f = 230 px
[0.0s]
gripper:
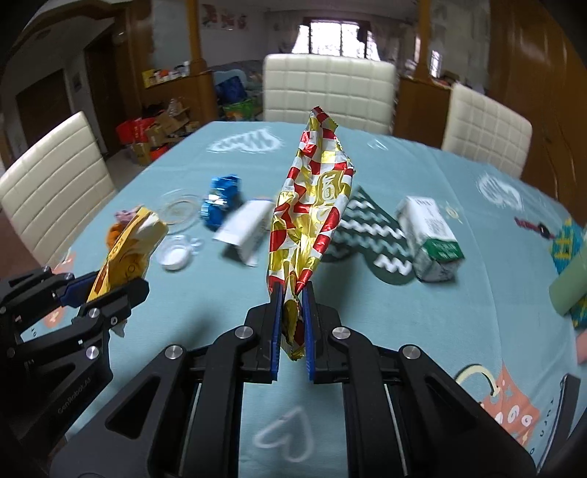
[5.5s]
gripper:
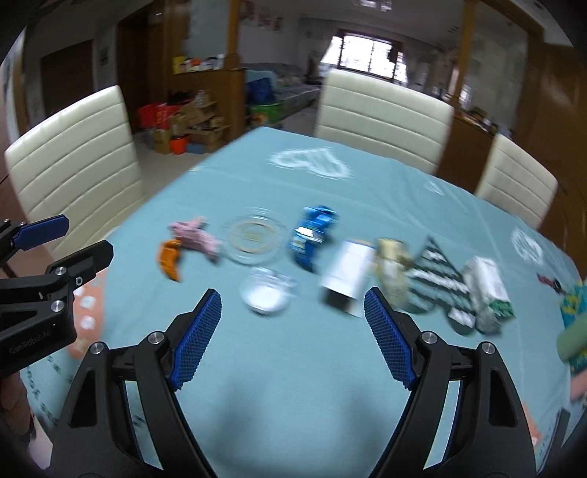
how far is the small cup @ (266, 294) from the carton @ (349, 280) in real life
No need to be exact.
84 millimetres
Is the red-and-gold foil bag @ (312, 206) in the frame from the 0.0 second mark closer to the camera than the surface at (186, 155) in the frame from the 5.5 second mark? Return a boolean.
true
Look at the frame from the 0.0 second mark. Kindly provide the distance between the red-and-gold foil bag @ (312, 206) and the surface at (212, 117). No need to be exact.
2388 millimetres
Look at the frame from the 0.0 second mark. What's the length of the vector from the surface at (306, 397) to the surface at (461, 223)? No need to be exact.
320 millimetres
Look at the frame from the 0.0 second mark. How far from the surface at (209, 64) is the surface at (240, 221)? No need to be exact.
3919 millimetres
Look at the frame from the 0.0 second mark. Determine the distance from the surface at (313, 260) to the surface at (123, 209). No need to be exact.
365 millimetres
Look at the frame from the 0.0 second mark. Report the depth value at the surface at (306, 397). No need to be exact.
144 millimetres
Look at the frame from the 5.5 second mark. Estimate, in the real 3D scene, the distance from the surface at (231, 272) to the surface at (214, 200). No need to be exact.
139 millimetres
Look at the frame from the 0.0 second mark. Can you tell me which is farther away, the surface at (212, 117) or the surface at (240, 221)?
the surface at (212, 117)
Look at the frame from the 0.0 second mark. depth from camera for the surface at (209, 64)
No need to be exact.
2703 millimetres
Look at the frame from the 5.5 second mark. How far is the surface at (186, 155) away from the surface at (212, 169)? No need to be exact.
2053 millimetres
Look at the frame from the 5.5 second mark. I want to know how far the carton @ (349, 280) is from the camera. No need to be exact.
216 millimetres
